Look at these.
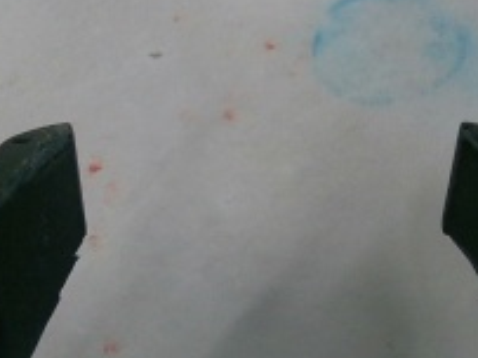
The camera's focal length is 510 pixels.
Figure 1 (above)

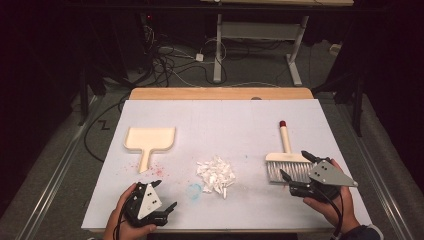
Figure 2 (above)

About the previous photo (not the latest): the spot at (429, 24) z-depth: 16 cm
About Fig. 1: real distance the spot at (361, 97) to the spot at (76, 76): 10 cm
